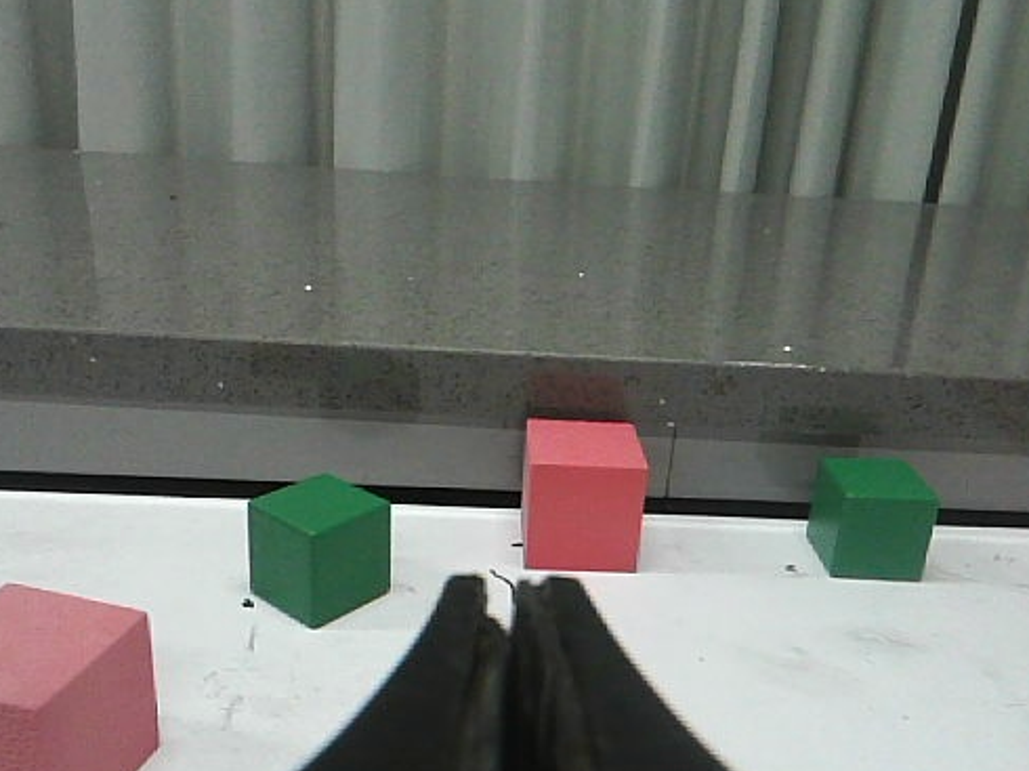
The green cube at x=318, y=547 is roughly 0.065 meters across.
